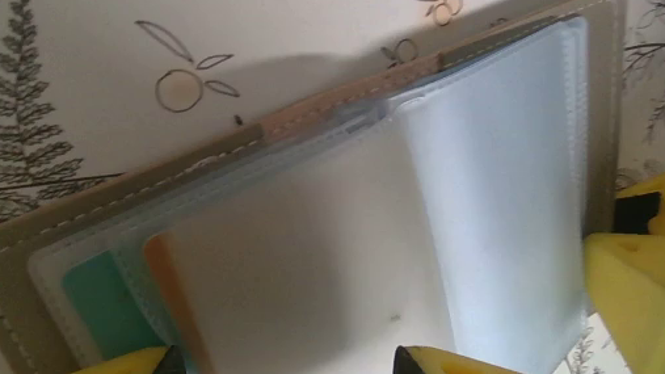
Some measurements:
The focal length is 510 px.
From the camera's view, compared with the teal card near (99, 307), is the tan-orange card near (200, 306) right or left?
right
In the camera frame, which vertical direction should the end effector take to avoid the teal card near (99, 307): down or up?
down
